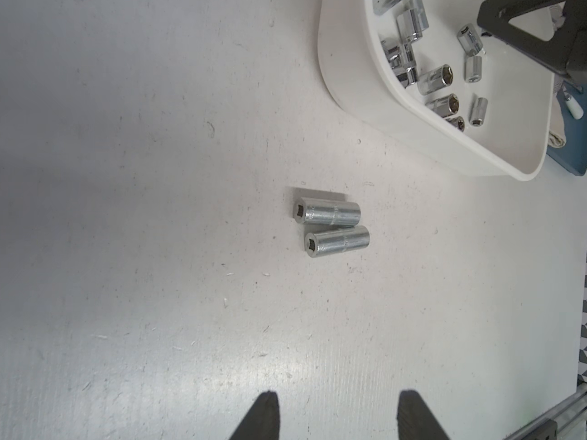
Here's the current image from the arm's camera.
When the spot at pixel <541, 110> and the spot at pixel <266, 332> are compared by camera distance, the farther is the spot at pixel <541, 110>.
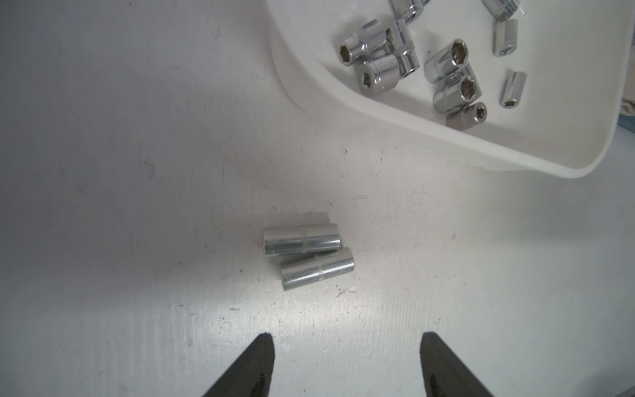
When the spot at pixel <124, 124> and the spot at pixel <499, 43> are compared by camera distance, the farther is the spot at pixel <499, 43>.
